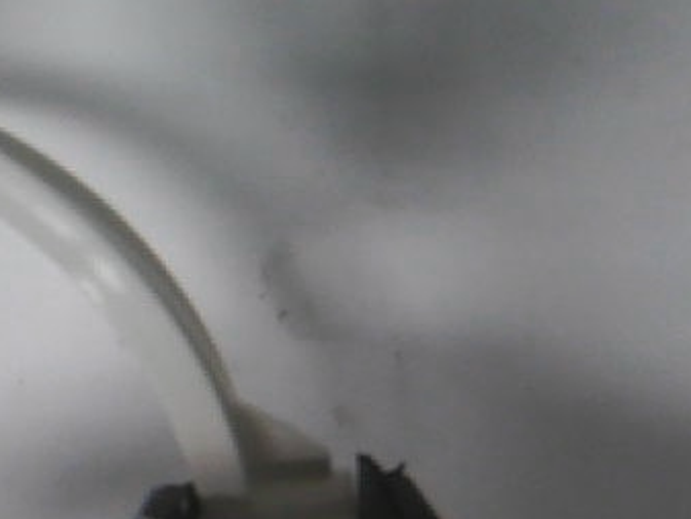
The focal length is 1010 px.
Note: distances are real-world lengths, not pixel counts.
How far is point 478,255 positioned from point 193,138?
0.05 m

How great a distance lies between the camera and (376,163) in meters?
0.17

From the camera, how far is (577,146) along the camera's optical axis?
0.557 ft

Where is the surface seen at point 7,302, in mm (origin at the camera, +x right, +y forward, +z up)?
(-57, 167, -7)

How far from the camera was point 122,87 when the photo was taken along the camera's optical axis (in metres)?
0.16

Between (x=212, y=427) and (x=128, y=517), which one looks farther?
(x=128, y=517)

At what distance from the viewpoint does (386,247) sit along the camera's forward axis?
170 mm

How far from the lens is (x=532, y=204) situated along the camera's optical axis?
0.560 ft

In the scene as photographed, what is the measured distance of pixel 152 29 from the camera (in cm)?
16.3

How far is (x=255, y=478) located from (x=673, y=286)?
0.304 feet

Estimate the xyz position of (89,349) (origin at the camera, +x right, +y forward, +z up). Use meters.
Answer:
(-0.044, 0.169, -0.015)

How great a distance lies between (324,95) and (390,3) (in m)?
0.02

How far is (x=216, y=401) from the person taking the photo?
0.11 meters

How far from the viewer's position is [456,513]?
0.18 m

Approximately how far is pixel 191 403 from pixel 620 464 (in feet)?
0.32

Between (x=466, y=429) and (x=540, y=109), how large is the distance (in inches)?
2.17

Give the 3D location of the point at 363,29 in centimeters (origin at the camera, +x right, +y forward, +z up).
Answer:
(0.3, 16.5, 3.7)

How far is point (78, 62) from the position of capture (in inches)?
6.40

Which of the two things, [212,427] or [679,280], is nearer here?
[212,427]

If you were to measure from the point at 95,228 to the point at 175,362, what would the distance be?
0.02 m
